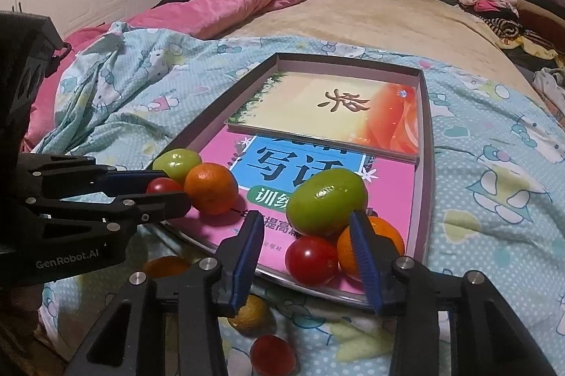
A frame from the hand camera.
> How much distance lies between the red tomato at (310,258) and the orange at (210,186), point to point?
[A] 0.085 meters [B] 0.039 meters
[A] 0.085 meters
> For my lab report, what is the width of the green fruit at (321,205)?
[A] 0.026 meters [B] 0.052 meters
[B] 0.052 meters
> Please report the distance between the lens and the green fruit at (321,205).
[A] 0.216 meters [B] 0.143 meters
[B] 0.143 meters
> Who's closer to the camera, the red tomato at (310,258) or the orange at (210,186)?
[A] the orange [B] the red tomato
[B] the red tomato
